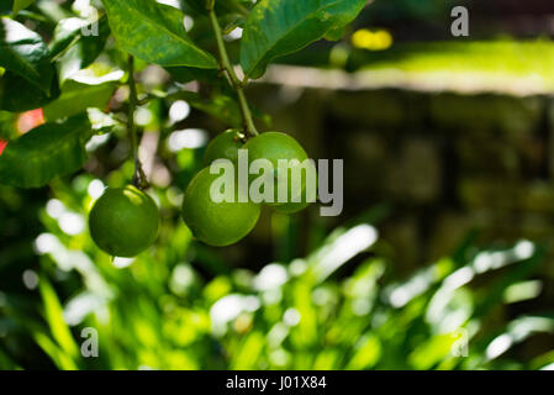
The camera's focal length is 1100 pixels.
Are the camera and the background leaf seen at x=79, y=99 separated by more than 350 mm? Yes
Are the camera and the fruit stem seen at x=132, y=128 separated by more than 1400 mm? No
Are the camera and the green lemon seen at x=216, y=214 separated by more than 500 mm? Yes
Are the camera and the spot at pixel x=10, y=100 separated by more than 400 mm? Yes
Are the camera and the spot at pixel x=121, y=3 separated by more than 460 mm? Yes
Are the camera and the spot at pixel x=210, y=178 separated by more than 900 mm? No
